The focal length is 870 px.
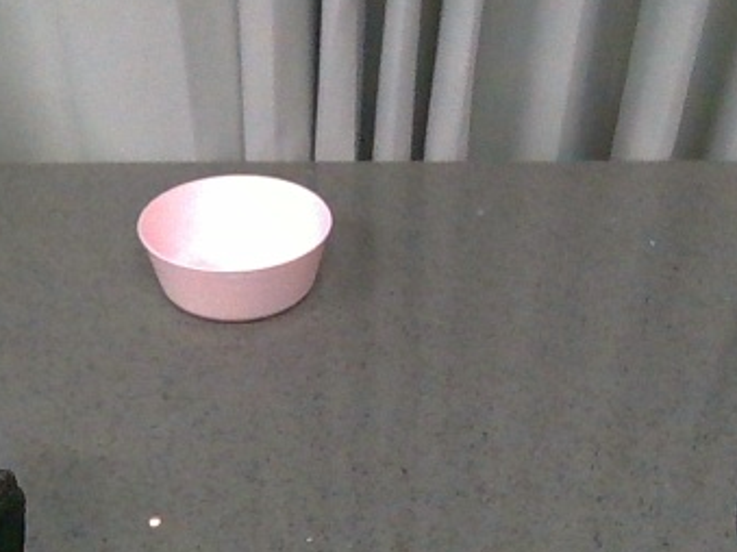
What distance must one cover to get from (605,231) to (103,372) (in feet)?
1.206

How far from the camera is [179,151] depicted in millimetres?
711

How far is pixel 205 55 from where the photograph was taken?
663 mm

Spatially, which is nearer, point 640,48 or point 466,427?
point 466,427

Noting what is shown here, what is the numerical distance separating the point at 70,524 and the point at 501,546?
0.194m

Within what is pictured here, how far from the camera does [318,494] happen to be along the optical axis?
0.405 meters

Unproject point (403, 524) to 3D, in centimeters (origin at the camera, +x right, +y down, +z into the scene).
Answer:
(1.5, 11.3, 39.2)

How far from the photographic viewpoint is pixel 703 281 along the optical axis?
0.583m

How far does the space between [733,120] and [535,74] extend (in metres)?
0.168

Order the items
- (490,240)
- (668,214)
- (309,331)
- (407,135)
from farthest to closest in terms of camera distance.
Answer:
(407,135)
(668,214)
(490,240)
(309,331)

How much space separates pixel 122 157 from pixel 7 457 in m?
0.354

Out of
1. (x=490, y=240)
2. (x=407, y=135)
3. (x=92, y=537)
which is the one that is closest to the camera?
(x=92, y=537)

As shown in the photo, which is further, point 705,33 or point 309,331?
point 705,33

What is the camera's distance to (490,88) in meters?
0.704

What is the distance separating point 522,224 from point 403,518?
0.302 metres

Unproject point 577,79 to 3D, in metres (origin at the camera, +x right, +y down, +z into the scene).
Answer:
(0.163, -0.155, 0.699)

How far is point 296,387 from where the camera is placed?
470 mm

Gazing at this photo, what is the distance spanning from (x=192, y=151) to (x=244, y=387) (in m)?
0.304

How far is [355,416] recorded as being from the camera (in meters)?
0.453

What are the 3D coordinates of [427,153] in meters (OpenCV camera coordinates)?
(0.048, -0.102, 0.728)

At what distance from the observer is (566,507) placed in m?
0.405

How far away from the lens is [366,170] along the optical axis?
0.713m

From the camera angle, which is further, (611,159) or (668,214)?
(611,159)
